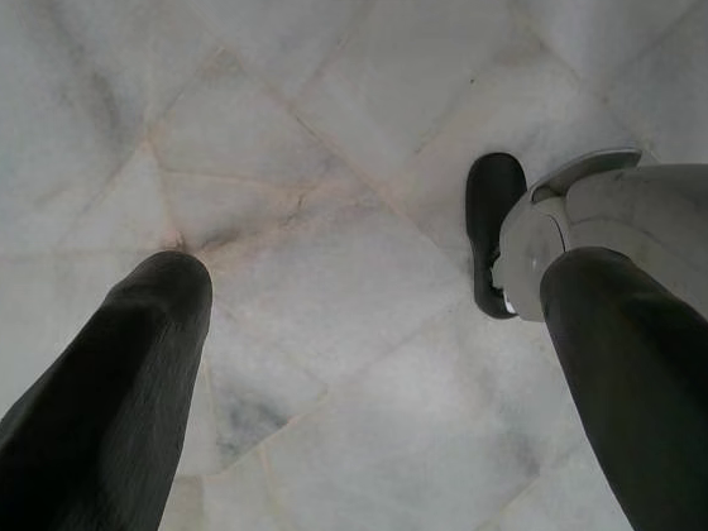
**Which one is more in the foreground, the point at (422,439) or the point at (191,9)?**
point at (191,9)

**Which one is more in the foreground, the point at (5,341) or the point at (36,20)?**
point at (36,20)

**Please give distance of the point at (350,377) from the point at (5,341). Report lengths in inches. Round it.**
18

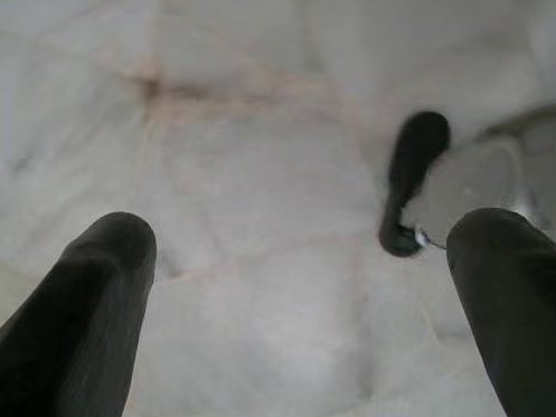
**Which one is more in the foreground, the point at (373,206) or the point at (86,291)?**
point at (86,291)

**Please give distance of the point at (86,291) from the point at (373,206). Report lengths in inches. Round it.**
21

